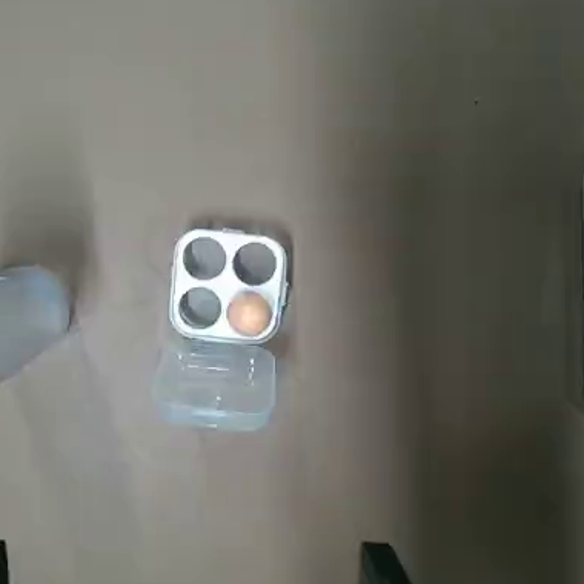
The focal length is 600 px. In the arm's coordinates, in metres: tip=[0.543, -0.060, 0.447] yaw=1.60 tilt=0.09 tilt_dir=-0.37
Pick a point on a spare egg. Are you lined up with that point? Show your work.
Spare egg: pixel (251, 311)
Going straight down, the gripper lands at: (233, 319)
Gap right in the image ≈ 0.016 m
Gap up in the image ≈ 0.008 m
Image right, in the arm's axes = (cos(yaw), sin(yaw)) = (cos(1.60), sin(1.60)) = (-0.029, 1.000)
Image up, in the arm's axes = (-sin(yaw), cos(yaw)) = (-1.000, -0.029)
Move = gap right × image right + gap up × image up = 0.016 × (-0.029, 1.000) + 0.008 × (-1.000, -0.029) = (-0.008, 0.016) m
Target = tip + move = (0.543, -0.060) + (-0.008, 0.016) = (0.535, -0.044) m
Distance to move = √((-0.008)² + 0.016²) = 0.018 m
Lined up (within 0.02 m)? 0.018 < 0.02, so yes
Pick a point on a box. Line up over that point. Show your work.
Box: pixel (229, 243)
Going straight down, the gripper lands at: (233, 319)
Gap right in the image ≈ -0.003 m
Gap up in the image ≈ 0.068 m
Image right, in the arm's axes = (cos(yaw), sin(yaw)) = (cos(1.60), sin(1.60)) = (-0.029, 1.000)
Image up, in the arm's axes = (-sin(yaw), cos(yaw)) = (-1.000, -0.029)
Move = gap right × image right + gap up × image up = -0.003 × (-0.029, 1.000) + 0.068 × (-1.000, -0.029) = (-0.068, -0.005) m
Target = tip + move = (0.543, -0.060) + (-0.068, -0.005) = (0.475, -0.065) m
Distance to move = √((-0.068)² + (-0.005)²) = 0.068 m
Lined up before moving (within 0.02 m)? 0.068 ≥ 0.02, so no
